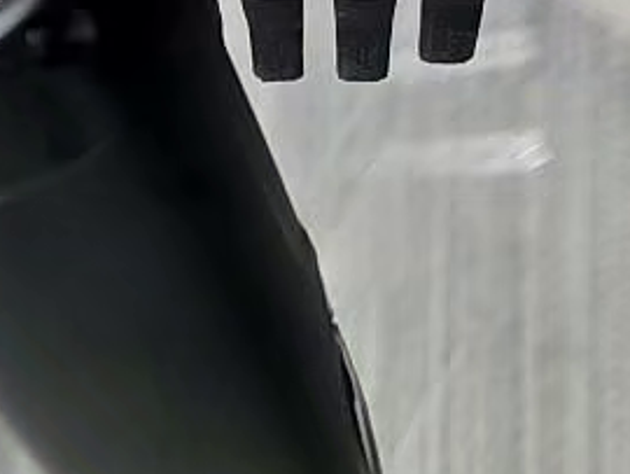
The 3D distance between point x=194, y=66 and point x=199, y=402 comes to 3 centimetres.
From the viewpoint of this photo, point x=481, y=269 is 77 centimetres away.
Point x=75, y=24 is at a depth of 5 centimetres.
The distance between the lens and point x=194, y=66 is 6 centimetres.
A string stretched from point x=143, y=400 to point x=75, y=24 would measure 4 centimetres.
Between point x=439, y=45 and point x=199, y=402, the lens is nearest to point x=199, y=402.
